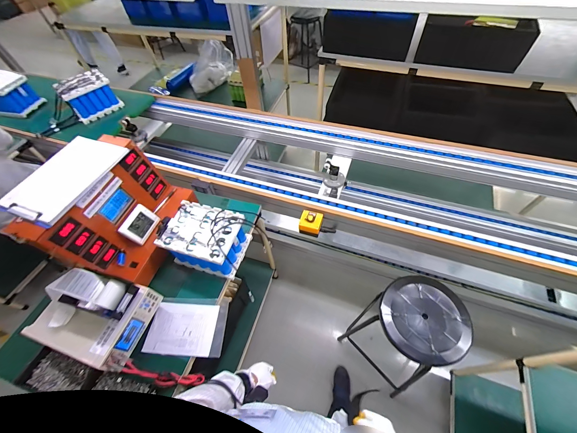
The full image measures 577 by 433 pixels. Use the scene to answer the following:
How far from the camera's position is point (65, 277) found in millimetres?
700

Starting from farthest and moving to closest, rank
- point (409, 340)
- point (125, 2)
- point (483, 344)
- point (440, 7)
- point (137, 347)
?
point (483, 344)
point (125, 2)
point (440, 7)
point (409, 340)
point (137, 347)

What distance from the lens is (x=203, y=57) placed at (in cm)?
178.5

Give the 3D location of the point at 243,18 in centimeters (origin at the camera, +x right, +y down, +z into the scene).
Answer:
(-18.4, -80.8, 103.0)

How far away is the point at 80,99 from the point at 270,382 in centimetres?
159.4

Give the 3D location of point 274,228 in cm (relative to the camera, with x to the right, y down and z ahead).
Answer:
(-7.1, 6.5, 129.9)

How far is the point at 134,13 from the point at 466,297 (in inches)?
100.03

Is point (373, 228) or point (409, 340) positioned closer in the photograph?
point (409, 340)

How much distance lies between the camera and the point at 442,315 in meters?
0.911

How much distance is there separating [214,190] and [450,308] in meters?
1.044

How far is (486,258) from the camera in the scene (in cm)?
91.4

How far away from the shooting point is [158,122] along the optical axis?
150.8 cm

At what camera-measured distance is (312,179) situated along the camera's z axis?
1596mm

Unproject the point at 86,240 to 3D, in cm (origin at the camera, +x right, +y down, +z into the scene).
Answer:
(-58.5, 6.8, 72.6)

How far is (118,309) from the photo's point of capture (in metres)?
0.653

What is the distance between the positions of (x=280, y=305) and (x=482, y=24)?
171.1 centimetres

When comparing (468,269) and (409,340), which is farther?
(468,269)

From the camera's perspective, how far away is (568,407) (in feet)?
2.396

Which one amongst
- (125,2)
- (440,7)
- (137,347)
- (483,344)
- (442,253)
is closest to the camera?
(137,347)

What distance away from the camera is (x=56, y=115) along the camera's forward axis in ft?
4.279

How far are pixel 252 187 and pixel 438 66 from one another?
0.897m

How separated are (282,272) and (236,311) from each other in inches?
18.59

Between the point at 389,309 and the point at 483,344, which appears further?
the point at 483,344
